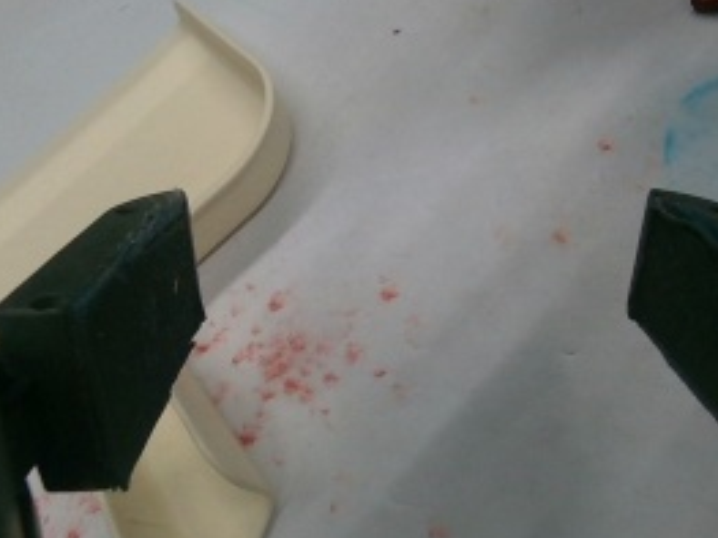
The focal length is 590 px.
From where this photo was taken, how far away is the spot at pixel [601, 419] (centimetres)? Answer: Maybe 12.5 cm.
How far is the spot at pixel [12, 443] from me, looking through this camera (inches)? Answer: Close to 2.6 in.
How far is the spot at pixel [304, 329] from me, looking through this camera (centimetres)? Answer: About 16.0 cm.
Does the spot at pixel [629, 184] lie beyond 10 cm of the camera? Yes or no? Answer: Yes.
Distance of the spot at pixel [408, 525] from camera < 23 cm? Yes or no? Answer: Yes.
